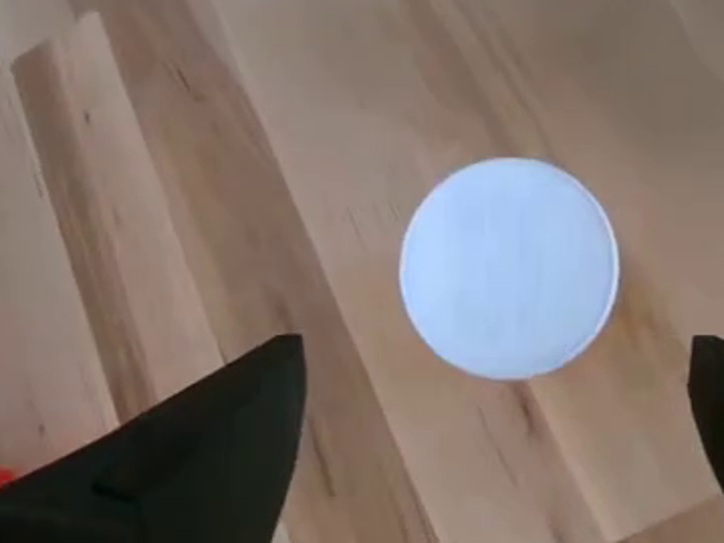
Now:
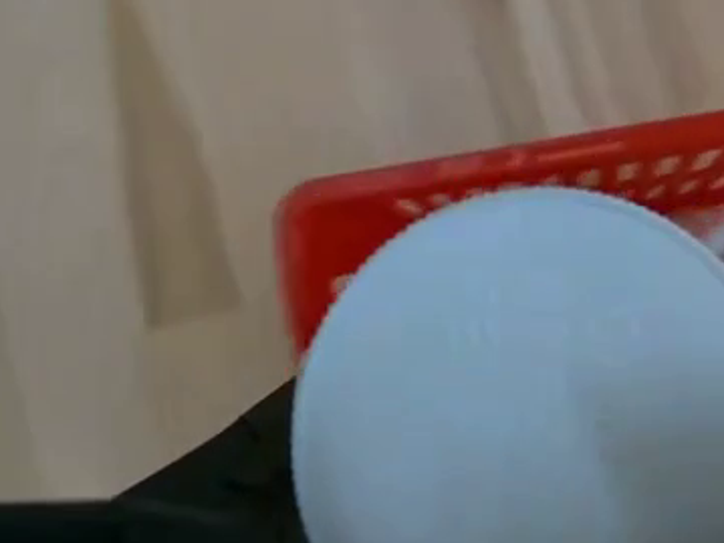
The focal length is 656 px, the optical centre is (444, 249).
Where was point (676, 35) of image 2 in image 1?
out of view
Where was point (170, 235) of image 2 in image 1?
out of view
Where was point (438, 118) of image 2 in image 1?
out of view
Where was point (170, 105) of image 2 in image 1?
out of view
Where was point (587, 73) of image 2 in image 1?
out of view
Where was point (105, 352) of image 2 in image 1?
out of view
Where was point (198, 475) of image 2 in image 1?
on the gripper
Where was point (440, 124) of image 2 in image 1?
out of view
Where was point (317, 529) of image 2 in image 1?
on the gripper
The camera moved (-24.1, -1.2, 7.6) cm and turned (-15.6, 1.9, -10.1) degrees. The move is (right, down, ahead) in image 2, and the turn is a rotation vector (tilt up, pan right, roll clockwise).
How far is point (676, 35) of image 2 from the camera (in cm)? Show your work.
Match in image 1: out of view, so can't triangulate
Depth by eye ≈ 15.6 cm
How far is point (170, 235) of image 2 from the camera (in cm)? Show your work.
Match in image 1: out of view, so can't triangulate
Depth by eye ≈ 18.6 cm
